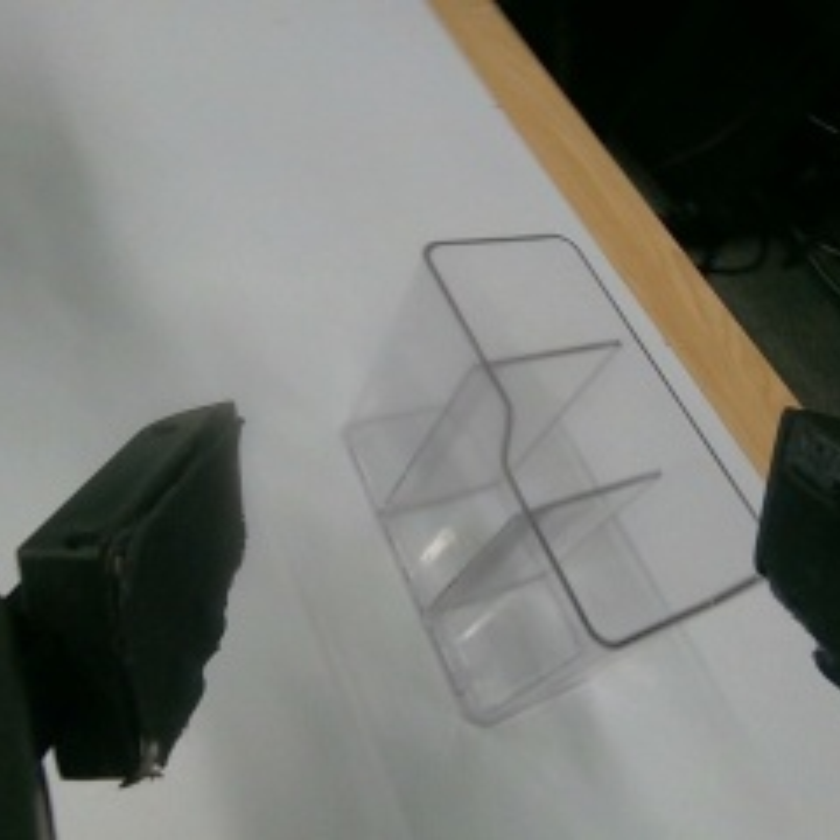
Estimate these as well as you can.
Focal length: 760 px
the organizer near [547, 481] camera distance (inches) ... 10
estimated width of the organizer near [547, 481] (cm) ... 11
